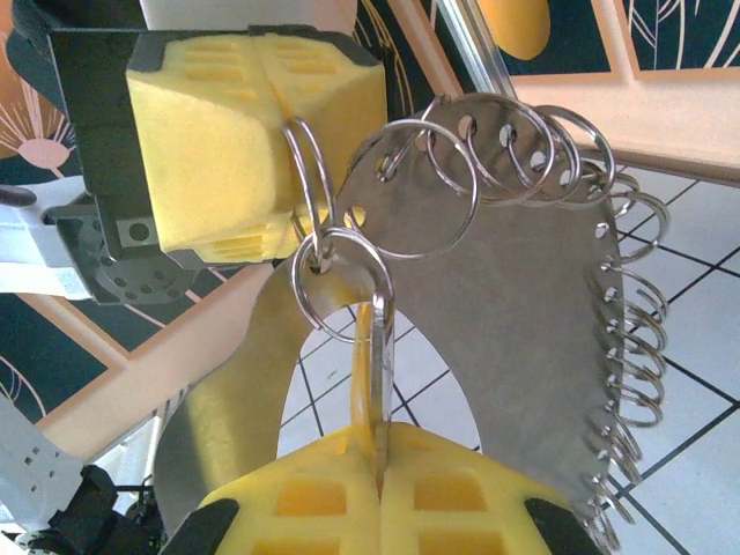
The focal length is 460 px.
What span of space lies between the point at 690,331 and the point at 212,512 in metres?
0.420

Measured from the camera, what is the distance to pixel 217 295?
760 mm

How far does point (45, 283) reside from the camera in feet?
0.805

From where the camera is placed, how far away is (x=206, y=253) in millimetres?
102

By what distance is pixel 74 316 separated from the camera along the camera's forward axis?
706 mm

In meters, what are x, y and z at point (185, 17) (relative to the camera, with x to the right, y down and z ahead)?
(-0.055, -0.079, 0.136)

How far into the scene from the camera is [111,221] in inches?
5.65

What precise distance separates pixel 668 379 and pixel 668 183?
10.53 inches

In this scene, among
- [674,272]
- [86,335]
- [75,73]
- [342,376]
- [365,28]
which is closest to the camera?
[75,73]

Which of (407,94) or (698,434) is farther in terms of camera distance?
(407,94)

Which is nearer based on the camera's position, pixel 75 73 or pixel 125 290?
pixel 75 73

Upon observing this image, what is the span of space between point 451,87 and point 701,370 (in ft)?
1.874

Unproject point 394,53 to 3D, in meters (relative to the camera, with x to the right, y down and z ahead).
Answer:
(0.039, -0.353, 0.702)

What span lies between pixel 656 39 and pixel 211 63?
1.743 feet

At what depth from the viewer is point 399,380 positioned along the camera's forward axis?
517 millimetres

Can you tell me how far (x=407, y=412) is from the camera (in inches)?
18.73

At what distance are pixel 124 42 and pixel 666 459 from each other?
1.249ft

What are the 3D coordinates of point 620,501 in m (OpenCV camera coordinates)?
(0.171, 0.149, 0.308)

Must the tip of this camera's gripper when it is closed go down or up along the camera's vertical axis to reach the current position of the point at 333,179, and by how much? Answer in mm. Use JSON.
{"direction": "up", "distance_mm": 52}

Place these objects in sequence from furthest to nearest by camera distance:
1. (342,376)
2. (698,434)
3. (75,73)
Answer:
(342,376), (698,434), (75,73)

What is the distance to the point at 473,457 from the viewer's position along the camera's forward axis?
7.5 centimetres

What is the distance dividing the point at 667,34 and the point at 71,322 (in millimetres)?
862

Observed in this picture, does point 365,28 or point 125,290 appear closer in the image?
point 125,290

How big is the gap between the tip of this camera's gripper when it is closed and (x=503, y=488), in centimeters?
3.3

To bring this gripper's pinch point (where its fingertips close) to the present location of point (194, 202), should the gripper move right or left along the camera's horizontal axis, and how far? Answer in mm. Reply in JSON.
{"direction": "left", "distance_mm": 34}

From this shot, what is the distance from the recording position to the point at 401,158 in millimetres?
99

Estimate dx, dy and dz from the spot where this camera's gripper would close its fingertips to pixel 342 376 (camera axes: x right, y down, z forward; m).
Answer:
(-0.036, 0.085, 0.489)
